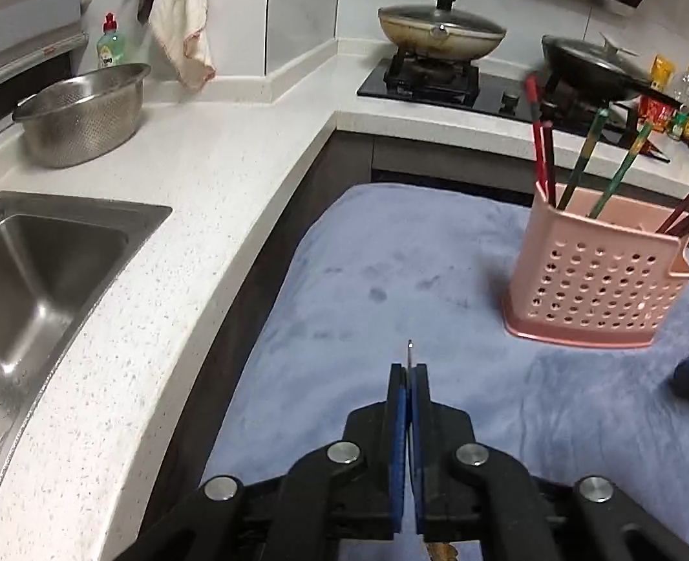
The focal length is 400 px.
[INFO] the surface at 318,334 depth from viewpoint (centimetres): 37.5
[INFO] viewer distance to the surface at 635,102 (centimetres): 94.3
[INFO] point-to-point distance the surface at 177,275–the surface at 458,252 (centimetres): 32.1
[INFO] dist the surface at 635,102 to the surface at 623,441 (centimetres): 121.4
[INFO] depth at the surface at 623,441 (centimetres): 26.6
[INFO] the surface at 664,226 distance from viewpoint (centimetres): 26.6
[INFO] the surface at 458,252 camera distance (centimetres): 47.1
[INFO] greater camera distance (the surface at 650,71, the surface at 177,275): surface at 650,71
